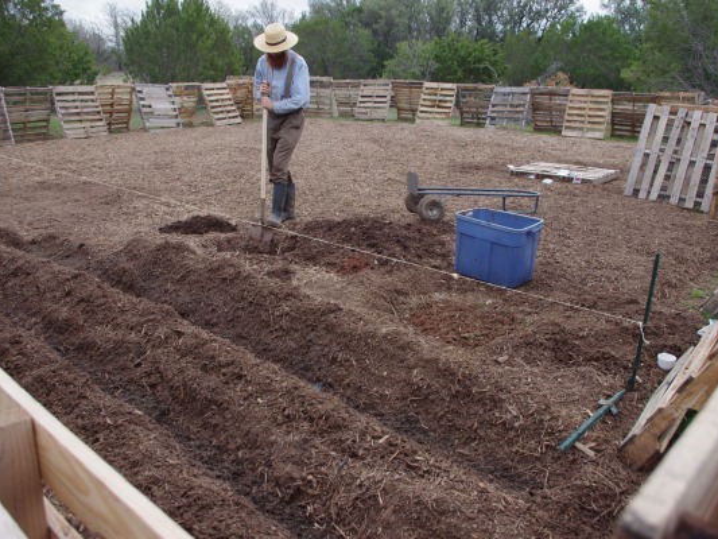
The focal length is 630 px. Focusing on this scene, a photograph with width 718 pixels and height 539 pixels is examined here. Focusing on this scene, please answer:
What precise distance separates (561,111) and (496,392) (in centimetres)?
1623

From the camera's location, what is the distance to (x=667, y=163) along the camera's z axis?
30.9 ft

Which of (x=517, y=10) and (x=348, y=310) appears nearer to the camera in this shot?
(x=348, y=310)

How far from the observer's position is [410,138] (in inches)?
654

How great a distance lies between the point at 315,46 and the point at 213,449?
105 ft

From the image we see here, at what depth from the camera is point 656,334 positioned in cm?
477

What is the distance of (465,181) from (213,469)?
332 inches

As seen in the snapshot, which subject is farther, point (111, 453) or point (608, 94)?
point (608, 94)

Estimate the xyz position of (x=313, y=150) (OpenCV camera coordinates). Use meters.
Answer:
(-1.03, -2.68, 14.24)

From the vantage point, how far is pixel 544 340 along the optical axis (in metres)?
4.57

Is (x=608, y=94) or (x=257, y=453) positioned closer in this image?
(x=257, y=453)

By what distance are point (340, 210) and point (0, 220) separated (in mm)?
4361

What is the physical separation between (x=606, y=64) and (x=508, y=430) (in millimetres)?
28504

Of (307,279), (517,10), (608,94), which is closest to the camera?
(307,279)

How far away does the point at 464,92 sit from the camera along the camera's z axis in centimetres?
2031

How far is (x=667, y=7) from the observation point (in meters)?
21.4

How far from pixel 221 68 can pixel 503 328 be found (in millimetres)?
21599

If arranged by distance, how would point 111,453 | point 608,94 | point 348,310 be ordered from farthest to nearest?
point 608,94 → point 348,310 → point 111,453

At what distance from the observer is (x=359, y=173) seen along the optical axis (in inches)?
458

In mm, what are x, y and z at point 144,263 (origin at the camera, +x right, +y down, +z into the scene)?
(-2081, -59, 6159)

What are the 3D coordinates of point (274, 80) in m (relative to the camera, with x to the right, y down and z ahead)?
(-0.97, -2.17, 7.26)

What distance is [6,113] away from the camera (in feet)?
48.2

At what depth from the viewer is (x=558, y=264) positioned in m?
6.56
